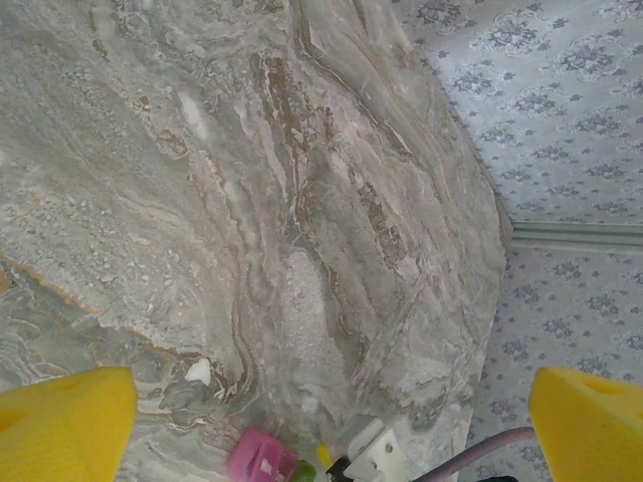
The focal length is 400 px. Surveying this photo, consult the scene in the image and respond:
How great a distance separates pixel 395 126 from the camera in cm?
45.1

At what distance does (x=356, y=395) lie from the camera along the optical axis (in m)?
0.430

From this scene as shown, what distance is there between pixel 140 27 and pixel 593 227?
31.87 inches

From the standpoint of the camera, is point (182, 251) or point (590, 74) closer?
point (182, 251)

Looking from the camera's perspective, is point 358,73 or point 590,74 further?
point 590,74

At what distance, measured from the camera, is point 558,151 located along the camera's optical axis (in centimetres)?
58.9

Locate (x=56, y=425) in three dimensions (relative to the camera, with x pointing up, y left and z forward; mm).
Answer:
(-31, 45, 65)

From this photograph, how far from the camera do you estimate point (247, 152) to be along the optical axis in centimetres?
30.2

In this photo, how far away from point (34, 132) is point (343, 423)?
37.0 centimetres

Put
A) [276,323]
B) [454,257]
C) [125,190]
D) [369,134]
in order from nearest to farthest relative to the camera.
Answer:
[125,190] < [276,323] < [369,134] < [454,257]

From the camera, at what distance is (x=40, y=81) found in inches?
7.94

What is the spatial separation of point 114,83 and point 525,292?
80.0 centimetres

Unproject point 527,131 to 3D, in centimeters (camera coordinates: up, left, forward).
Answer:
(16.1, -29.4, 57.0)

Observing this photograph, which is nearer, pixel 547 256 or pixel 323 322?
pixel 323 322

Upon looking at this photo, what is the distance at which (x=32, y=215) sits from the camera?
20.3 centimetres

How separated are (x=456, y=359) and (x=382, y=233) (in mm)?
304

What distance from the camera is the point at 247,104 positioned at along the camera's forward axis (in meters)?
0.299

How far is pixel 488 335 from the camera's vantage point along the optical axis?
0.733 m

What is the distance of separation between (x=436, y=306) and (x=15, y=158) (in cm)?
49.9

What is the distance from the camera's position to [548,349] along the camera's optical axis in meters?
0.731

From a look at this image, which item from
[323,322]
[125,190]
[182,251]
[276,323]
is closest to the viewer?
[125,190]

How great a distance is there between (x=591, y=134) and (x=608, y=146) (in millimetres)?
35

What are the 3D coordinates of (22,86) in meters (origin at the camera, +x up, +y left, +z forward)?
(0.078, 0.153, 0.197)
